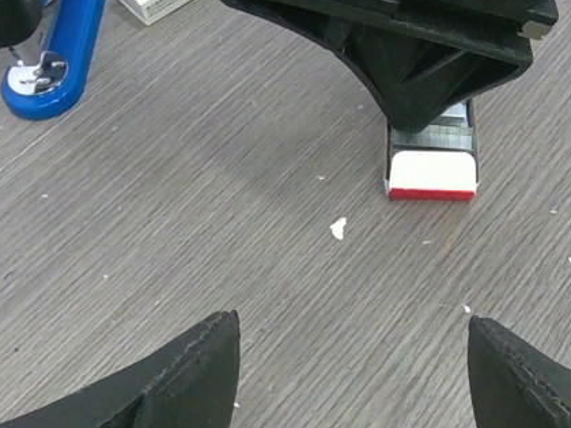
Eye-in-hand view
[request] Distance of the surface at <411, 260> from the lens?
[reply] 236 millimetres or so.
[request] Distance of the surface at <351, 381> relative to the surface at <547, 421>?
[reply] approx 137 millimetres
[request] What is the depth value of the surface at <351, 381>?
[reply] 212 millimetres, roughly.
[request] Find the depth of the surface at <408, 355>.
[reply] It's about 214 millimetres away.
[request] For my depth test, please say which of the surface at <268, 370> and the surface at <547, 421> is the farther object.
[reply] The surface at <268, 370> is further away.
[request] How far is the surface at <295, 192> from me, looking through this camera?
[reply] About 260 millimetres.
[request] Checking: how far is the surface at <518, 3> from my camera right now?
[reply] 159 millimetres from the camera.
